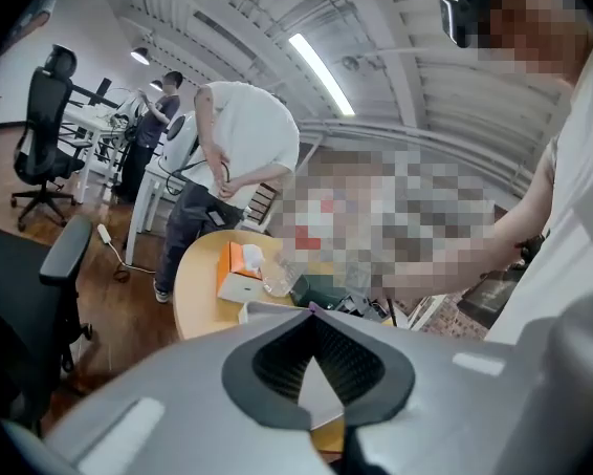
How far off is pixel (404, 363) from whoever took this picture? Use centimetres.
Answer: 4.3
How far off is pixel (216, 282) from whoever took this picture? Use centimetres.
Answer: 37.5
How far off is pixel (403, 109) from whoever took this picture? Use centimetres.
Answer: 135.5
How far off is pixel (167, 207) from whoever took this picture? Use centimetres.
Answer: 204.4
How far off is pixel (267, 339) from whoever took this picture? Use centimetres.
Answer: 7.0
